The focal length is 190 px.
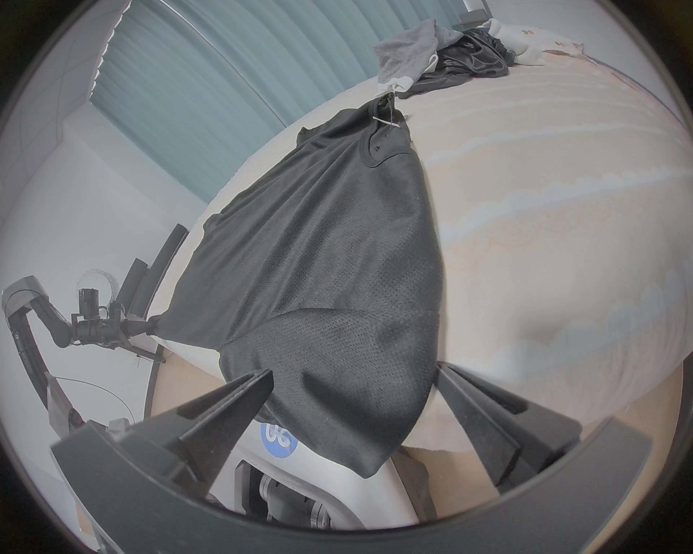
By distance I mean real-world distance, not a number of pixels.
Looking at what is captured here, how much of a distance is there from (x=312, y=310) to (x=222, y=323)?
0.13 metres

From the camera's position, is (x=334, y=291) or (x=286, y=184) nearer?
(x=334, y=291)

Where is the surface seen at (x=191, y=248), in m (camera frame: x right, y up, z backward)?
(-0.560, 0.106, -0.556)

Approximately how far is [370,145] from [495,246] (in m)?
0.20

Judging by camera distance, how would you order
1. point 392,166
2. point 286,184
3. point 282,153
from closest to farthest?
1. point 392,166
2. point 286,184
3. point 282,153

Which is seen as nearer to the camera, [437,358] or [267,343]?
[437,358]

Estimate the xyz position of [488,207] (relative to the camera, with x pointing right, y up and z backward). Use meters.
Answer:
(0.086, 0.042, -0.092)

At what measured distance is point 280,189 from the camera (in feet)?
0.91

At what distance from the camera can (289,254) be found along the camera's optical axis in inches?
6.83

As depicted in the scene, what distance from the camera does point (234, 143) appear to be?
1.39 metres

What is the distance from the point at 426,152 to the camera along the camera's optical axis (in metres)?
0.15

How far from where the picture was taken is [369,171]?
0.17m

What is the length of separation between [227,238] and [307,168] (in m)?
0.20

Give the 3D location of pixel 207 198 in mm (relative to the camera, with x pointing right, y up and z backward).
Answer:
(-1859, 1070, -2041)

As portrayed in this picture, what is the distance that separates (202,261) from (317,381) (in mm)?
386

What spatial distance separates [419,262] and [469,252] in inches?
1.10

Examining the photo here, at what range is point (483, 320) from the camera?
0.233 feet

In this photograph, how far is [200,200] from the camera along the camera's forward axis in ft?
6.76

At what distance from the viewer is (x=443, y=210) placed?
108 millimetres

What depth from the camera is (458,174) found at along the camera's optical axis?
0.12 metres

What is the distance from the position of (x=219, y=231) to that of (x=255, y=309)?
1.086ft

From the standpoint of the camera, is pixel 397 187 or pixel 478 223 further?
pixel 397 187

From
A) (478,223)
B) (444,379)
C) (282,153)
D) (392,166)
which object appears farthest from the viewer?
(282,153)
